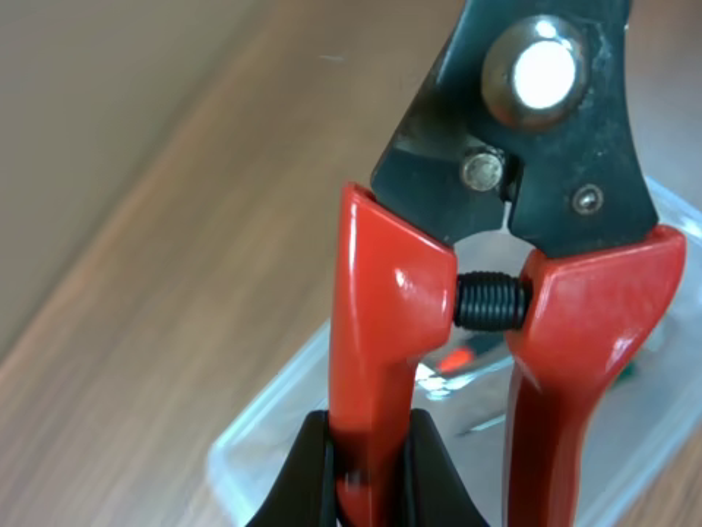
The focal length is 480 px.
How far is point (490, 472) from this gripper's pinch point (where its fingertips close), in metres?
0.29

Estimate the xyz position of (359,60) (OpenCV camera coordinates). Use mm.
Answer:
(8, -203, 476)

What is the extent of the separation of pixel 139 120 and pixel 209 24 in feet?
0.41

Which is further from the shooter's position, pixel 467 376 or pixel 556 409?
pixel 467 376

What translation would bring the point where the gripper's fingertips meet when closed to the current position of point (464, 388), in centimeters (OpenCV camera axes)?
(8.4, 6.3, 26.8)

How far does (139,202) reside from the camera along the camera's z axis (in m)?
0.49

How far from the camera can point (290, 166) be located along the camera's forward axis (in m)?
0.46

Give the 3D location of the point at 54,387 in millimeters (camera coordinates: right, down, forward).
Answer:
(-274, 115, 449)

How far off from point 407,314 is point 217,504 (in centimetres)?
38.0

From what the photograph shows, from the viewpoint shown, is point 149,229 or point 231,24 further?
point 231,24

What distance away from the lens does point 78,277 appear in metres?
0.48

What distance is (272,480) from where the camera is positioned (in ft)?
1.24

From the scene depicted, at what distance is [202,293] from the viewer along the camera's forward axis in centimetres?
44.1

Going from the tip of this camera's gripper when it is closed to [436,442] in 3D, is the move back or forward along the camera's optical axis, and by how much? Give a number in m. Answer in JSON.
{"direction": "back", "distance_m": 0.019}

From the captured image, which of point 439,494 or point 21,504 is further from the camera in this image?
point 21,504

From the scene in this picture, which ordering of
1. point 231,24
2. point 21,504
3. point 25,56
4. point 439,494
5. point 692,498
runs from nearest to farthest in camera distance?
1. point 439,494
2. point 692,498
3. point 25,56
4. point 21,504
5. point 231,24

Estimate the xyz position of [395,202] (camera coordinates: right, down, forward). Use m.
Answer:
(0.007, -0.009, 0.071)

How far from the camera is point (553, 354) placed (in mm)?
77

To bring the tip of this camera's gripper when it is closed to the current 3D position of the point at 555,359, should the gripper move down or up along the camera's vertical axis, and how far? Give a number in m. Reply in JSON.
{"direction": "up", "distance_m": 0.018}

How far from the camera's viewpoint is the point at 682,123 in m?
0.38

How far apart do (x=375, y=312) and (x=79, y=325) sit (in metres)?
0.47

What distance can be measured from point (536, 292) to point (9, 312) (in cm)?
52.2

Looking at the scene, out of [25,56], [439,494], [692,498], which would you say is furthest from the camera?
[25,56]

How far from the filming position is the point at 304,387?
0.40 meters

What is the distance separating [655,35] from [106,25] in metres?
0.48

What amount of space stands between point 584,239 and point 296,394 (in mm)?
351

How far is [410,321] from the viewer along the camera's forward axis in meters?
0.07
